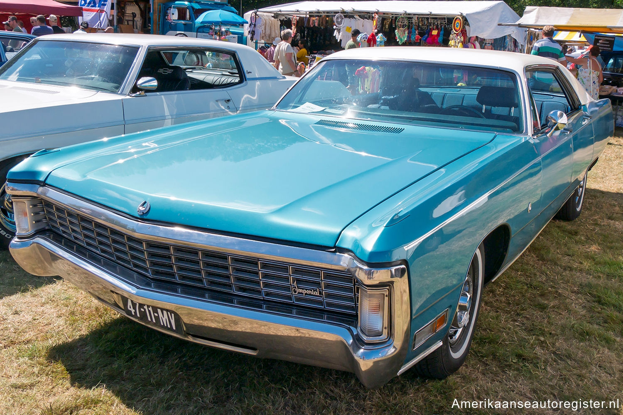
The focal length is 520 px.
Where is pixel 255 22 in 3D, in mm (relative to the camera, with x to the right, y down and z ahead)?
(-1727, -5684, 15859)

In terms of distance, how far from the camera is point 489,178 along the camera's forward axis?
240 cm

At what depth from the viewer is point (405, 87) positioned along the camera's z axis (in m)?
3.33

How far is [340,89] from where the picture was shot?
3582mm

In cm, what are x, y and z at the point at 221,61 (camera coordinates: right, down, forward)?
(-95, -154, 543)

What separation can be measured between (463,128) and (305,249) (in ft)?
5.55

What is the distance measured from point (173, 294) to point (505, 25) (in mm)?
11635

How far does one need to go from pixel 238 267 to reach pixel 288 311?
10.0 inches

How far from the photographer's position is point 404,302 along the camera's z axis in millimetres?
1767

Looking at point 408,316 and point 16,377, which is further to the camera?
point 16,377

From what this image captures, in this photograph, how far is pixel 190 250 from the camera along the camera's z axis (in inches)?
79.0

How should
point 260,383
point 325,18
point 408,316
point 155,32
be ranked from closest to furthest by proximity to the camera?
point 408,316
point 260,383
point 325,18
point 155,32

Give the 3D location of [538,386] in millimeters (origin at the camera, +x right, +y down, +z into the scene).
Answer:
(1083, 854, 2465)

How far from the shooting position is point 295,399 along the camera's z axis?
2.31m

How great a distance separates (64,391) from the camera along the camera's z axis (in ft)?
7.68

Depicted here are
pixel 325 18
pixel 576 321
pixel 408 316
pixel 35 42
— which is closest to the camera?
pixel 408 316

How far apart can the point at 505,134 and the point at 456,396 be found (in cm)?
151

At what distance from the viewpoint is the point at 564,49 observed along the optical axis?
12.2 m

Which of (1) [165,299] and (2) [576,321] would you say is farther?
(2) [576,321]

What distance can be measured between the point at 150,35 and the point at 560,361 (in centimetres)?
458

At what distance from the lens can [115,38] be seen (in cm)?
477

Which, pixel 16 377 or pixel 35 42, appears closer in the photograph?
pixel 16 377

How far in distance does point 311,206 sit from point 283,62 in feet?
26.5
